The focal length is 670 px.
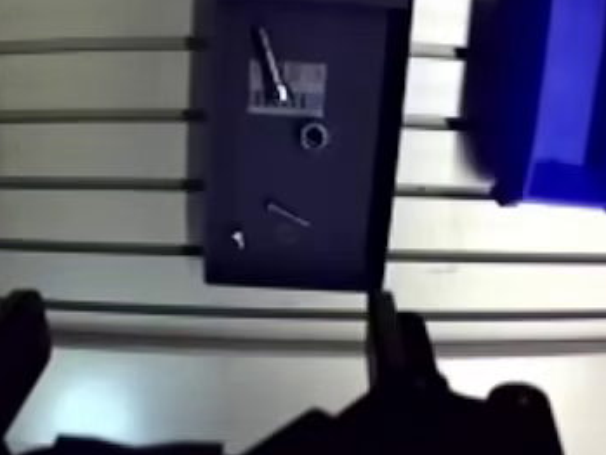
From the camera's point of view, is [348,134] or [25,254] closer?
[348,134]

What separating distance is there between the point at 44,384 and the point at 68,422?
4.2 cm

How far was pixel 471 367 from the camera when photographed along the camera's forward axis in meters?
0.510

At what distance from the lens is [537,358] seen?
510 millimetres

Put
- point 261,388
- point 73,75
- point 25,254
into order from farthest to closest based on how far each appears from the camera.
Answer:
point 261,388
point 25,254
point 73,75

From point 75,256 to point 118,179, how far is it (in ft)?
0.229

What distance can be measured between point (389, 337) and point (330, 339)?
14.84 inches

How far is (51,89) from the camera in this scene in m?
0.437

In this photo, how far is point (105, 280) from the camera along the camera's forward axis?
49.0 centimetres

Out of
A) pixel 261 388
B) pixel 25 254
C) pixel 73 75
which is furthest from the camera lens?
pixel 261 388

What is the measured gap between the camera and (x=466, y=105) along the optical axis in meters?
0.447

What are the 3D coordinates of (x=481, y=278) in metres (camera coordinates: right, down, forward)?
(0.136, 0.039, 0.495)

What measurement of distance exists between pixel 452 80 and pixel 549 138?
85 mm

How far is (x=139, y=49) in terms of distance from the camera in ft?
1.422

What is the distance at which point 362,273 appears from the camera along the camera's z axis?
48.0 cm

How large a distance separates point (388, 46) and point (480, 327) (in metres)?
0.233

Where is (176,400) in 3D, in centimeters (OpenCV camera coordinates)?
(-10.2, 13.9, 51.7)

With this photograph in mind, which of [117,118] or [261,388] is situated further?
[261,388]

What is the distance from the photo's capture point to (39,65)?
0.431m

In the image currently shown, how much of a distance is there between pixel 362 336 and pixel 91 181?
0.775 ft

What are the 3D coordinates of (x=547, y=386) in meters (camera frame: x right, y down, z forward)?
(0.205, 0.134, 0.522)

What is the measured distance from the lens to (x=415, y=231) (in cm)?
48.0

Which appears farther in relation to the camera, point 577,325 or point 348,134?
point 577,325
